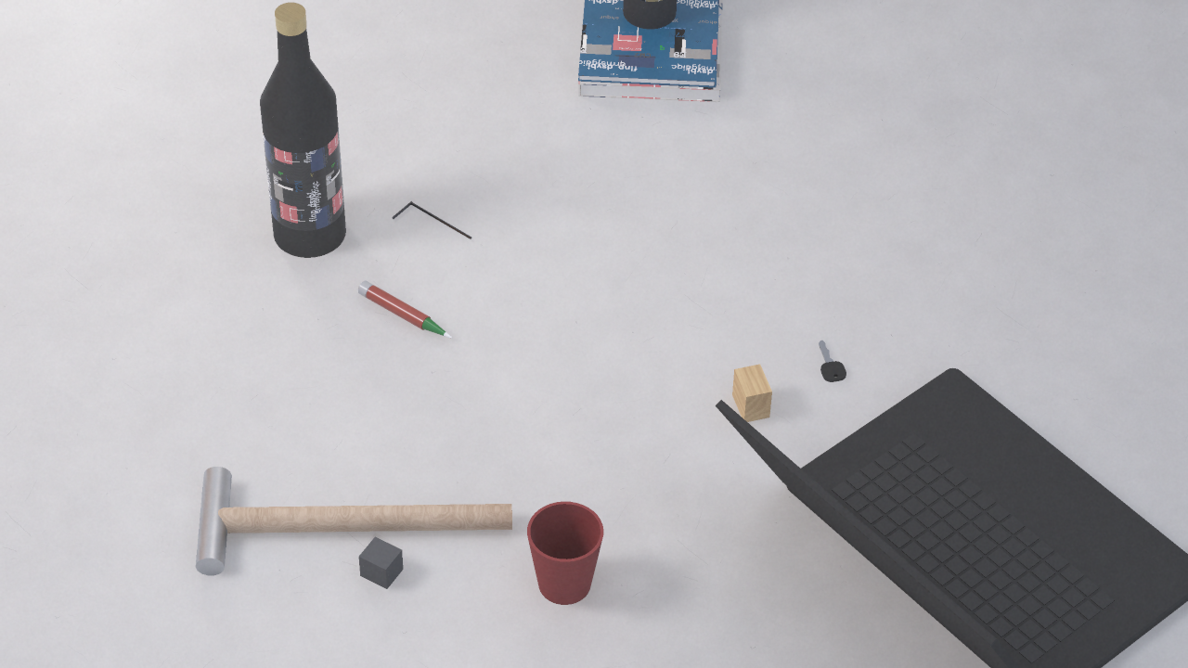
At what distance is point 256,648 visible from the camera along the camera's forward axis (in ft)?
8.046

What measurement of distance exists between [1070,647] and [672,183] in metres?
0.705

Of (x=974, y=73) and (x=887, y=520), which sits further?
(x=974, y=73)

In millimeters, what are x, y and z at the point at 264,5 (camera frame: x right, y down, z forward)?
(-375, -374, 3055)

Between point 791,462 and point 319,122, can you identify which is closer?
point 791,462

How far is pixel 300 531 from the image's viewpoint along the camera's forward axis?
8.305ft

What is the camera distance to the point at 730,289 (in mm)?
2766

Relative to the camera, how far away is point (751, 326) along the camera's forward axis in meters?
2.732

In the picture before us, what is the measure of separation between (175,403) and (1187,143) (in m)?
1.127

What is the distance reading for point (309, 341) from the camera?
8.884 ft

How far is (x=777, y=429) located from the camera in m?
2.639

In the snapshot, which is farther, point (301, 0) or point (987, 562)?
point (301, 0)

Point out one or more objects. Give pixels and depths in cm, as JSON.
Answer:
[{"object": "laptop", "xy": [989, 528], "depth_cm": 254.3}, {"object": "marker", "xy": [400, 308], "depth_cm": 272.1}]

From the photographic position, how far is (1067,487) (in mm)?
2579

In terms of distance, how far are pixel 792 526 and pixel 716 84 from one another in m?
0.604

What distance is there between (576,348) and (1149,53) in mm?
788

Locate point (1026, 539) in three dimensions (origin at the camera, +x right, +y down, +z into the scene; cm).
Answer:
(40.8, 19.4, 253.5)

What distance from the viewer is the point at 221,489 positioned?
8.351 feet
